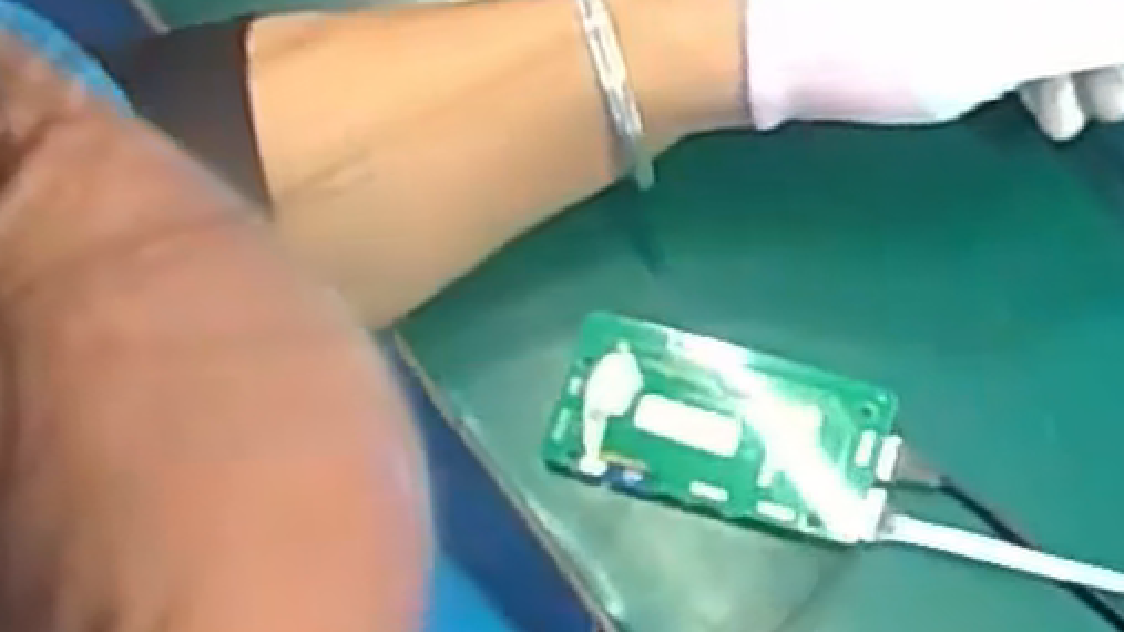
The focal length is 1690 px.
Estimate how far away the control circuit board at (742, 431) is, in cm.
49.5
